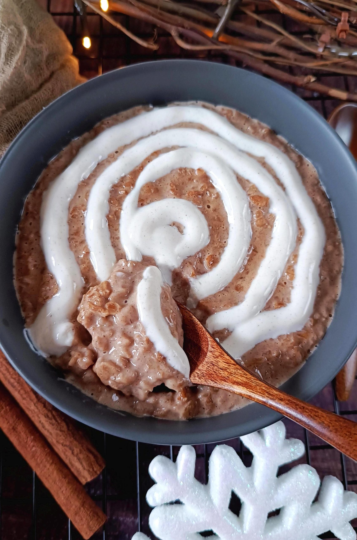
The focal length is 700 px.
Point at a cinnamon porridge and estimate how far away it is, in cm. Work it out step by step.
Position in the image: (176, 248)
Opposite edges: (20, 299), (330, 212)
Apparent size = sqrt((330 - 20)^2 + (299 - 212)^2) = 322 px
Physical size: about 14.5 cm
Depth = focal length * physical size / apparent size = 700 * 14.5 / 322 = 31.5 cm
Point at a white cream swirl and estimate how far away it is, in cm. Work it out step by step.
Position in the image: (194, 235)
Opposite edges: (43, 211), (324, 235)
Apparent size = sqrt((324 - 43)^2 + (235 - 211)^2) = 282 px
Physical size: about 12.8 cm
Depth = focal length * physical size / apparent size = 700 * 12.8 / 282 = 31.8 cm
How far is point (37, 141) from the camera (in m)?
0.32
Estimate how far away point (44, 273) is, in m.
0.32
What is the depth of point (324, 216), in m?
0.33
